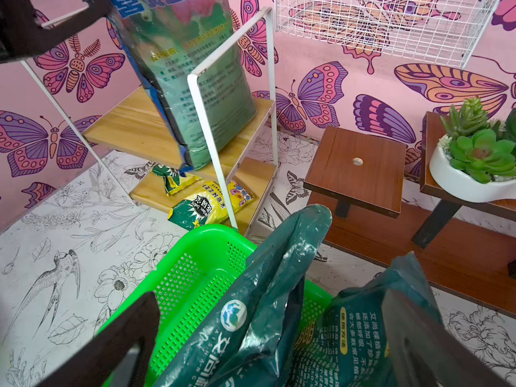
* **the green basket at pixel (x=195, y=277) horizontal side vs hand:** left
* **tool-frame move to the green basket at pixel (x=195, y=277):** 0.144 m to the left, 0.278 m down, 0.250 m forward
